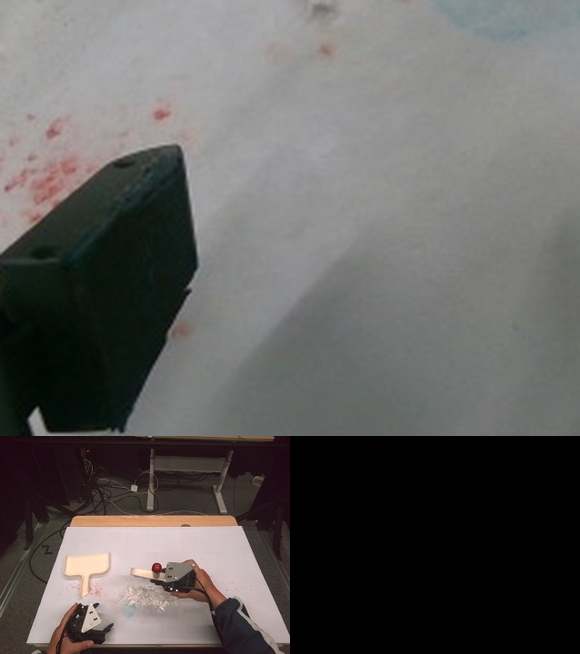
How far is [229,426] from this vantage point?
0.111 metres

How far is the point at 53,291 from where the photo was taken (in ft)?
0.240

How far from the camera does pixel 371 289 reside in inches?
4.38

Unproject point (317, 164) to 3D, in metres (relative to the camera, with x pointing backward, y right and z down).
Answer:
(-0.128, 0.007, -0.012)

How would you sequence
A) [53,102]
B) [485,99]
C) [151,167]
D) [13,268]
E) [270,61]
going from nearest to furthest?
1. [13,268]
2. [151,167]
3. [485,99]
4. [270,61]
5. [53,102]

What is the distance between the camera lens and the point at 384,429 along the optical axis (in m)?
0.100

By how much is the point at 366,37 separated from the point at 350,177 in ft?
0.128

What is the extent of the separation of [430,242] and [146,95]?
0.088 metres

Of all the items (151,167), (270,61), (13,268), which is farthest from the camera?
(270,61)

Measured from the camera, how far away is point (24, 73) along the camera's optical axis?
0.177 metres

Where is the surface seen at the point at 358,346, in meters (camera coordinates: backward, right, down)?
(-0.108, 0.013, 0.025)

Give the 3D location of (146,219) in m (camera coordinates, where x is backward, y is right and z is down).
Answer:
(-0.090, -0.021, 0.000)

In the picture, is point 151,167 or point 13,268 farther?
point 151,167

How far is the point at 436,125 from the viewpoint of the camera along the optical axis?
0.398 ft

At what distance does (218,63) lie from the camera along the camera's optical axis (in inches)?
5.97

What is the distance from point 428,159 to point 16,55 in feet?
0.434

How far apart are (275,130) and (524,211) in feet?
0.200

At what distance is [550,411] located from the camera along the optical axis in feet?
0.298

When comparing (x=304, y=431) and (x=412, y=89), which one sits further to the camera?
(x=412, y=89)

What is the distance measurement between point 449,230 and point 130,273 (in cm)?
6.1

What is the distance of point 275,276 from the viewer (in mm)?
120
